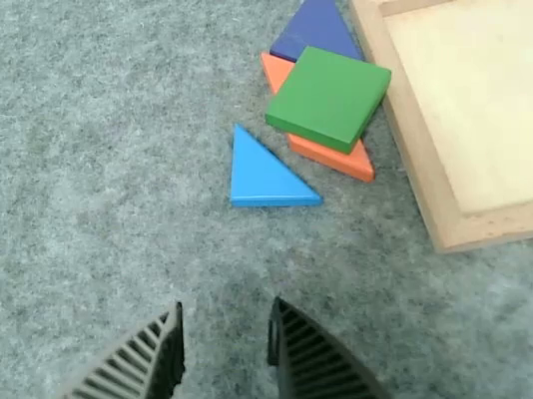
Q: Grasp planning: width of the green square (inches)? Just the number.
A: 1.3
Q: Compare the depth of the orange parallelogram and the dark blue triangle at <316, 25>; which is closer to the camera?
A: orange parallelogram
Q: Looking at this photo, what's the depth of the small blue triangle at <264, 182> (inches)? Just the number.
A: 6.3
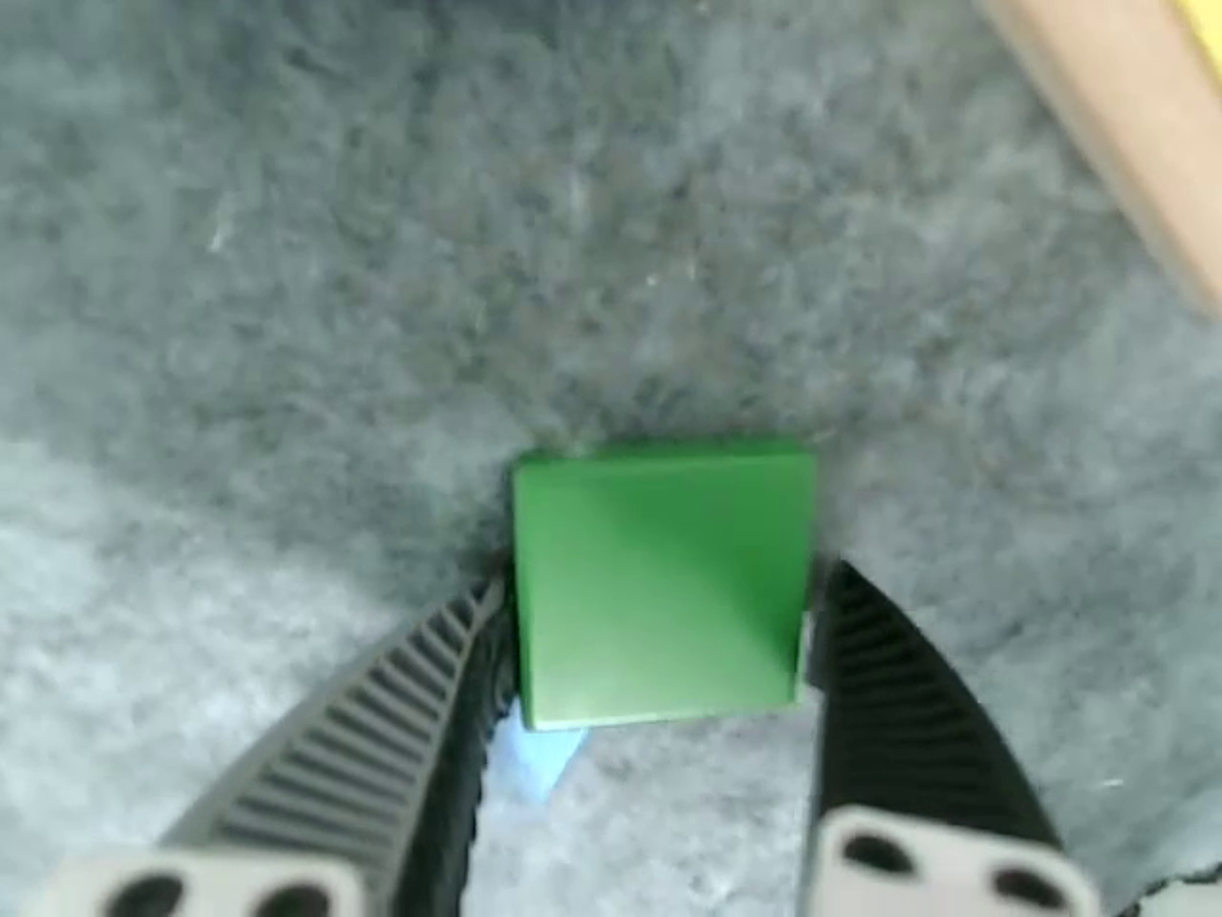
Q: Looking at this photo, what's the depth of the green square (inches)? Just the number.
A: 4.4
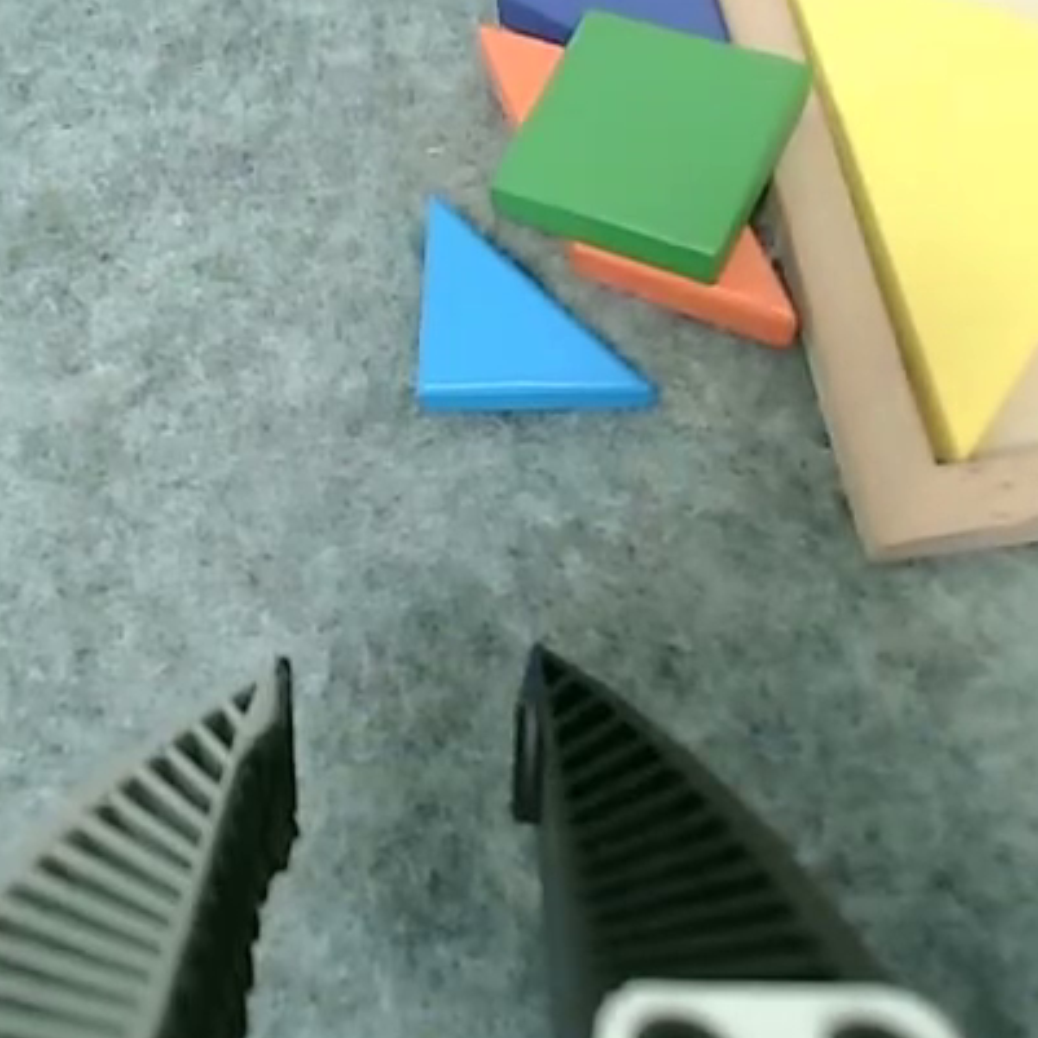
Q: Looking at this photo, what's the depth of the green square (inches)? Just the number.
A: 6.4
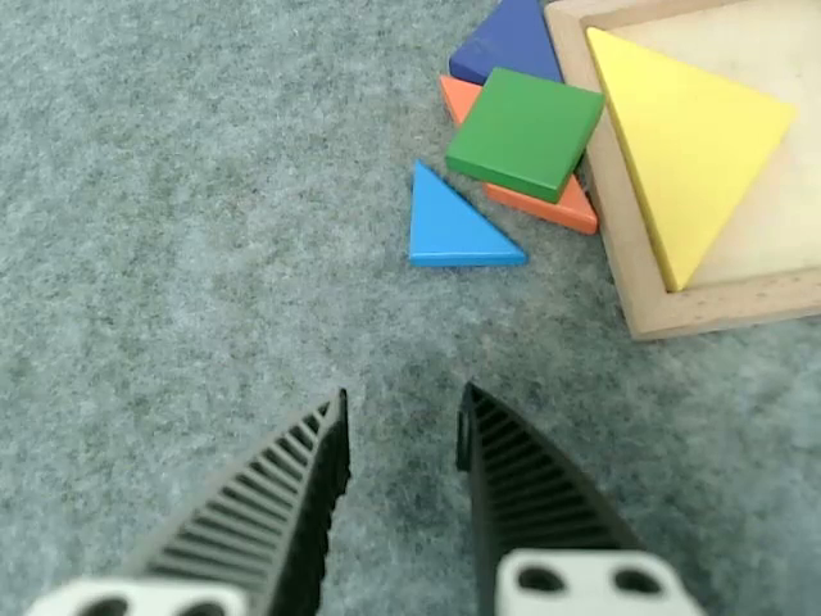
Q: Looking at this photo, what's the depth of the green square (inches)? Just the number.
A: 6.4
